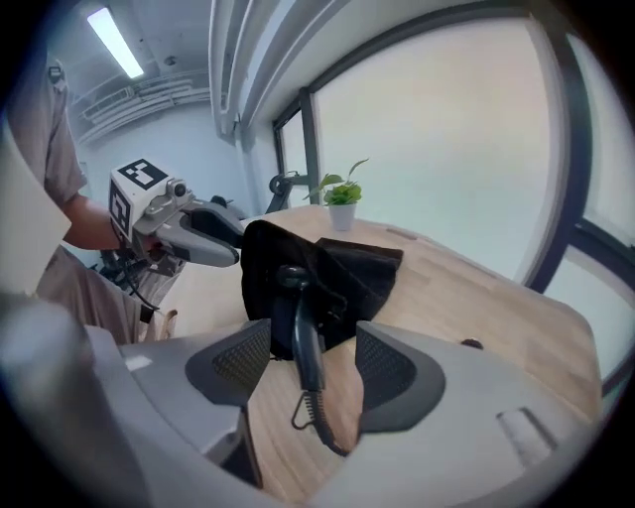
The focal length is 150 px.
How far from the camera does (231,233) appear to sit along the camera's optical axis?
0.18 meters

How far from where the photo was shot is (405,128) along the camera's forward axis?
57.8 cm

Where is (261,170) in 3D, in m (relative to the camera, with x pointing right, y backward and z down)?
(-0.781, -1.930, -1.155)

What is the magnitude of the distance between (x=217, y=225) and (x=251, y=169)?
275.4 centimetres

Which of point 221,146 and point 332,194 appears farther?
point 221,146

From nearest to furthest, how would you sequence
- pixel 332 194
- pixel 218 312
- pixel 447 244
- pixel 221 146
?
1. pixel 218 312
2. pixel 332 194
3. pixel 447 244
4. pixel 221 146

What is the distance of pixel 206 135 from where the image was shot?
186.3 cm

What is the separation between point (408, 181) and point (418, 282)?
0.68 m

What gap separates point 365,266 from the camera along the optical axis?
0.32 m

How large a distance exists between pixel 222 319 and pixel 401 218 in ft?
3.12

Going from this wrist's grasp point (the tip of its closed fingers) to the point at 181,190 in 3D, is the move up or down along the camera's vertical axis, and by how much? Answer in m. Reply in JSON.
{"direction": "up", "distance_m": 0.132}

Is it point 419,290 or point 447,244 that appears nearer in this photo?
point 419,290

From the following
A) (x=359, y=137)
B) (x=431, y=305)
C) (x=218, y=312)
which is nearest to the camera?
(x=431, y=305)

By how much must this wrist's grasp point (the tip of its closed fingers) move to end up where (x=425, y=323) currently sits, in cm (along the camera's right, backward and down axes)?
(17.6, -8.3, 6.1)

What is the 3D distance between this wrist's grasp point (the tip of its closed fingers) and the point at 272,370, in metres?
0.12

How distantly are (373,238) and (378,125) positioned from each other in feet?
2.48

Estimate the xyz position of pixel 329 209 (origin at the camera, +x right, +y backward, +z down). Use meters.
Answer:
(0.049, -0.522, -0.146)

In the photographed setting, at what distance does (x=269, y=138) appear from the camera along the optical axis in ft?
5.78

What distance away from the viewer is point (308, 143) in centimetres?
120.5

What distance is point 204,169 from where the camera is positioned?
2.09 m

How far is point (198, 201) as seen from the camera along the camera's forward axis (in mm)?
180

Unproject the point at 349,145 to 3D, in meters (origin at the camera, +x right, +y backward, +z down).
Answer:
(0.243, -0.939, -0.760)

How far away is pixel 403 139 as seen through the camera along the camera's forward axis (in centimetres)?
61.7

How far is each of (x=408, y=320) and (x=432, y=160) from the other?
76.2 centimetres

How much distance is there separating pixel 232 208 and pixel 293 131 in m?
1.87

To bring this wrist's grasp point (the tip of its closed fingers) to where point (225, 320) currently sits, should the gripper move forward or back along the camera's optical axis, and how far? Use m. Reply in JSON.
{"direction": "forward", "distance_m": 0.122}

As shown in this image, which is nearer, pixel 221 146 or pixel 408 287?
pixel 408 287
